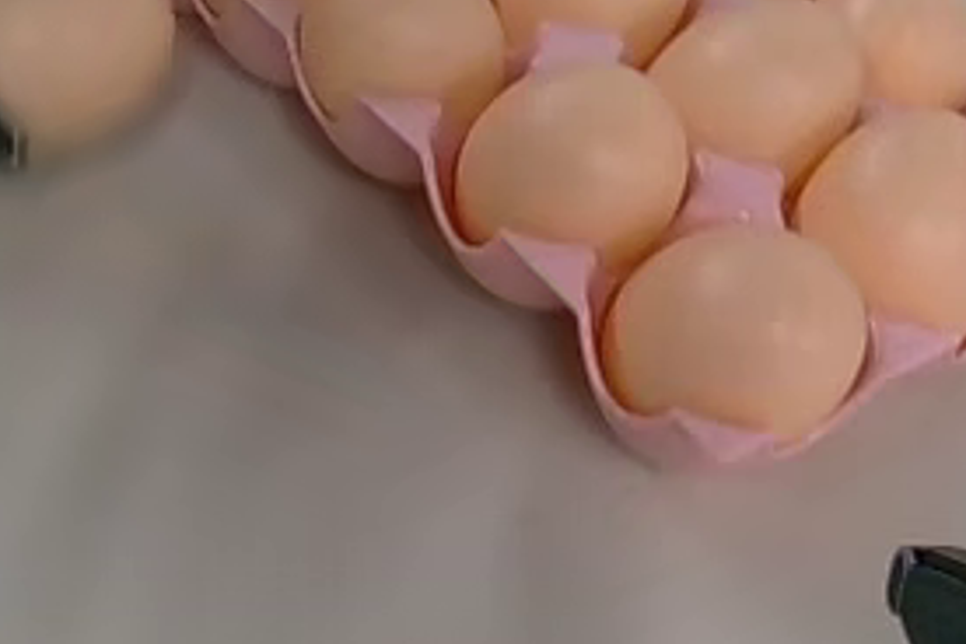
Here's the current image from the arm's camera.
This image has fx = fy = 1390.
the egg at x=736, y=330 - width: 4.2 cm
estimated depth of the egg at x=736, y=330: 22.0 cm
